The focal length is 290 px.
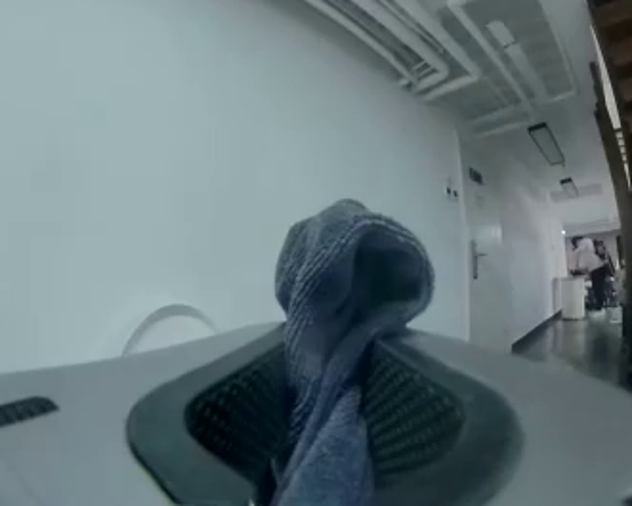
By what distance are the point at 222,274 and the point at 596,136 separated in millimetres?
3961

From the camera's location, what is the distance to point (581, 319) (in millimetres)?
3853

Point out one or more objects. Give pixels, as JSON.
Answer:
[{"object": "cloth", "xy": [352, 256]}]

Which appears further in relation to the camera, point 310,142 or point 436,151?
point 436,151

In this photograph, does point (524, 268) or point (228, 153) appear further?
point (524, 268)

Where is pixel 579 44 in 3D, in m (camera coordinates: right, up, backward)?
(1.851, 1.326, -1.198)

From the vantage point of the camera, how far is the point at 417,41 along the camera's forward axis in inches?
53.72

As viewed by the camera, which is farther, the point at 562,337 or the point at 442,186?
the point at 562,337

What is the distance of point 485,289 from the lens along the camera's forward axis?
2.387 meters

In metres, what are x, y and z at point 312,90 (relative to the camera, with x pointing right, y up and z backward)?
(-0.025, 0.814, -1.301)

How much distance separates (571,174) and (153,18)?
528.7 cm

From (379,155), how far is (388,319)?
162.8cm

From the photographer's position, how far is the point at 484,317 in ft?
7.657

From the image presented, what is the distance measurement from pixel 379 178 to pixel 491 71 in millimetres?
1415

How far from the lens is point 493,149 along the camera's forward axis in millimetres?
2879

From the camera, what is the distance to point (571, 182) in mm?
3531

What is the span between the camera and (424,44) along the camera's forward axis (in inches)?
55.09

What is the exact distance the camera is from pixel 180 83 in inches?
36.00
